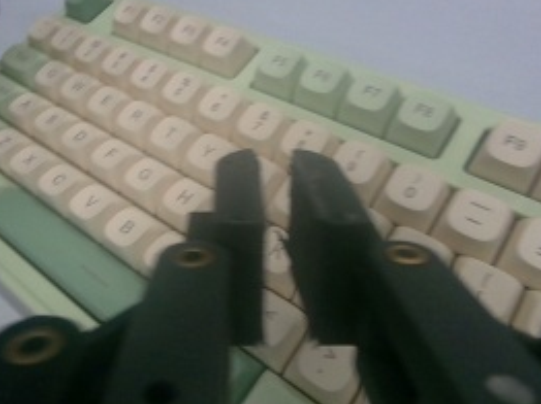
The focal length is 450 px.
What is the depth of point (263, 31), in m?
0.247
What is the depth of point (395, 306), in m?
0.063
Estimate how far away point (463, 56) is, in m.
0.211
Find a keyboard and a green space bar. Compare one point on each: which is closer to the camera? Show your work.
Keyboard: at (54, 165), depth ≈ 17.1 cm
Green space bar: at (91, 275), depth ≈ 14.1 cm
Comparison: 14.1 < 17.1
Closer: green space bar
